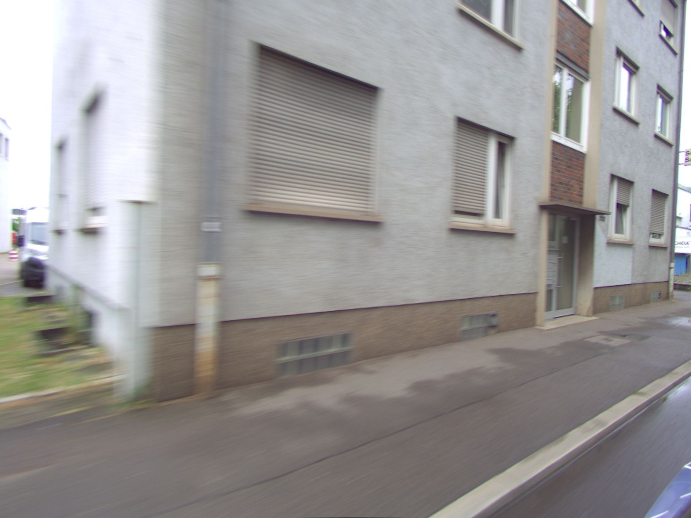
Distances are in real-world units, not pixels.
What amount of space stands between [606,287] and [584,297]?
43.2 inches

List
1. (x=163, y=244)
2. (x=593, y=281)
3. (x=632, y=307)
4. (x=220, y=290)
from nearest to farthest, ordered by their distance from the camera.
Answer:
(x=163, y=244) < (x=220, y=290) < (x=593, y=281) < (x=632, y=307)

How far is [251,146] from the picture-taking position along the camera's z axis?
4.30 meters

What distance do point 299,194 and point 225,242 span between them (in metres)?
1.01

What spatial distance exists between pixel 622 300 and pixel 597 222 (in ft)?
8.93

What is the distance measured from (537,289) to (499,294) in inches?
50.3

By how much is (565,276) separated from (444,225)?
5303 mm

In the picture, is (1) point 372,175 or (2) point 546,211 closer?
(1) point 372,175

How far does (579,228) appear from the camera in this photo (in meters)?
9.38

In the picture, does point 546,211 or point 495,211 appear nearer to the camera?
point 495,211

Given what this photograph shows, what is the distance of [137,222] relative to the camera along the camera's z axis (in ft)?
12.1

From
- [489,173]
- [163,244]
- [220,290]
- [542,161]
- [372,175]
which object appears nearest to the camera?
[163,244]

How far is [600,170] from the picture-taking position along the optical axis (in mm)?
9522

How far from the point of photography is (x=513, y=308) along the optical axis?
744 cm

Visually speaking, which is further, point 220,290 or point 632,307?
point 632,307

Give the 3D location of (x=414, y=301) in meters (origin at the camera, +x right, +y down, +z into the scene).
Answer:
(0.94, 0.56, 5.82)

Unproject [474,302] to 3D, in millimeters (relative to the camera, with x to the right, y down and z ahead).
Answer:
(2045, 659, 6738)

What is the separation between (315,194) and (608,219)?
835 cm

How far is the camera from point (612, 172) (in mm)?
10003

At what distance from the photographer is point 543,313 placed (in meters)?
8.01

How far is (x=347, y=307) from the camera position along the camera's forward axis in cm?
508

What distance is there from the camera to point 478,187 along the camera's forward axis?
6.77 metres

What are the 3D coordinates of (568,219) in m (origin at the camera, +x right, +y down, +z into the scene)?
(5.14, -0.86, 9.76)
